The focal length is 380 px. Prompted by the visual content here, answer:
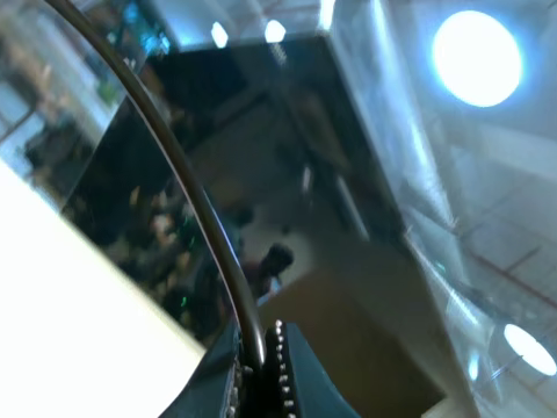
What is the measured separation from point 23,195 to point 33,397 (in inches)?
11.33

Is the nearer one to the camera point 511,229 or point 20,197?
point 20,197

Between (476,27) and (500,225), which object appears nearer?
(476,27)

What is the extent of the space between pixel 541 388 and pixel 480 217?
1.31 metres

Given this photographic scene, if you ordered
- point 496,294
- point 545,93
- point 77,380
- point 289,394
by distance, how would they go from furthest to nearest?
point 496,294, point 545,93, point 77,380, point 289,394

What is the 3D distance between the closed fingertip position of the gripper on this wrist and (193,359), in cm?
56.7

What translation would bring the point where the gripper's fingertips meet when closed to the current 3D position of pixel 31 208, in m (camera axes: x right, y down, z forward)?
(-0.321, -0.035, 0.386)

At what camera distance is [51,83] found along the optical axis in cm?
202.9

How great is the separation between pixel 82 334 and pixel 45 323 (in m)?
0.05

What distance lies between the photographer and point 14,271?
440 millimetres

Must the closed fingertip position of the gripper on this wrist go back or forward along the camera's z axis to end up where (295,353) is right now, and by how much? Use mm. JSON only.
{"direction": "back", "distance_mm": 21}

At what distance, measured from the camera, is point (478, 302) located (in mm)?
2683

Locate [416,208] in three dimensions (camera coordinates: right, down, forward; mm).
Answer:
(973, -4, 2722)

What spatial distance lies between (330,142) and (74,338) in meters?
1.59

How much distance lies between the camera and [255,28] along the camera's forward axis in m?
2.41

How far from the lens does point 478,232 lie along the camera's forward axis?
2.29 m

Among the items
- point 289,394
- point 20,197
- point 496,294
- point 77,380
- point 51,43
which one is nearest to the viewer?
point 289,394

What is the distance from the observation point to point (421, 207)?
104.09 inches

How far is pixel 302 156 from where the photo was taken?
1868 millimetres

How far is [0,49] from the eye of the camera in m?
1.92

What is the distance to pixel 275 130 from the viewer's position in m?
1.89

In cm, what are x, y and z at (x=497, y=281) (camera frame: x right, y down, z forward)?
(136.4, 45.3, 240.2)

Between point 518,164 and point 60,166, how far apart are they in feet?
7.87

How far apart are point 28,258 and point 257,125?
1527 millimetres

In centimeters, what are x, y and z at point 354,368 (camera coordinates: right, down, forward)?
(22.9, 48.4, 115.0)

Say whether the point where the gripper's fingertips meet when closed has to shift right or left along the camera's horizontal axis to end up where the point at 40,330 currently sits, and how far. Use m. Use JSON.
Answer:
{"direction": "left", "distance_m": 0.310}
